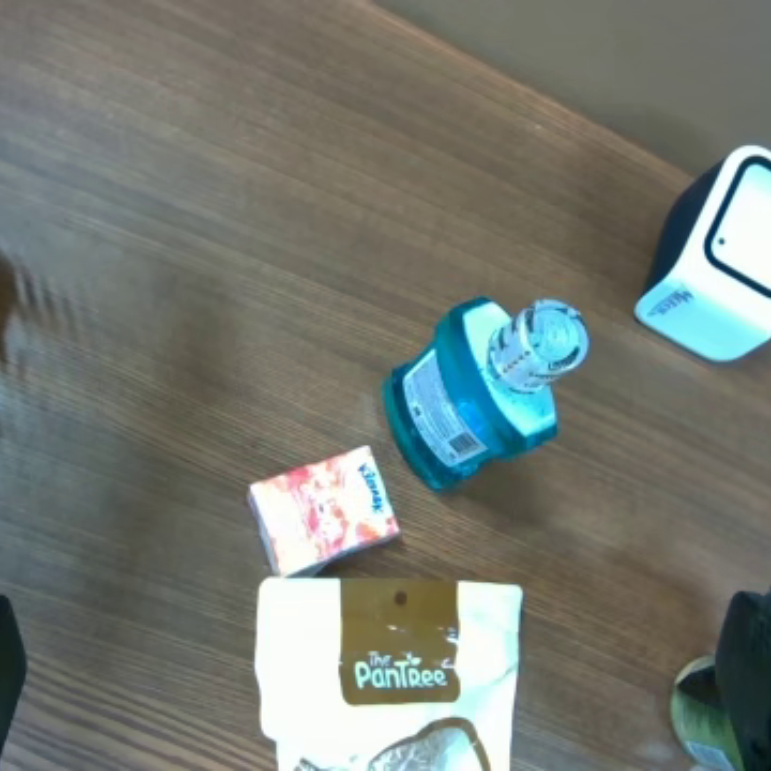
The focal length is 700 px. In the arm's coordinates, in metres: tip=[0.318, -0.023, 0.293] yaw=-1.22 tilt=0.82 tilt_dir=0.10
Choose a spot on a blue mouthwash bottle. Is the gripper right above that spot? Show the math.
Blue mouthwash bottle: at (465, 395)
Where the gripper would land: (222, 624)
Gap right in the image ≈ 0.094 m
Gap up in the image ≈ 0.103 m
Image right, in the arm's axes = (cos(yaw), sin(yaw)) = (cos(-1.22), sin(-1.22)) = (0.344, -0.939)
Image up, in the arm's axes = (-sin(yaw), cos(yaw)) = (0.939, 0.344)
Move = gap right × image right + gap up × image up = 0.094 × (0.344, -0.939) + 0.103 × (0.939, 0.344) = (0.129, -0.053) m
Goal = tip + move = (0.318, -0.023) + (0.129, -0.053) = (0.447, -0.076) m
Distance to move = √(0.129² + (-0.053)²) = 0.139 m
Lined up (within 0.02 m)? 0.139 ≥ 0.02, so no
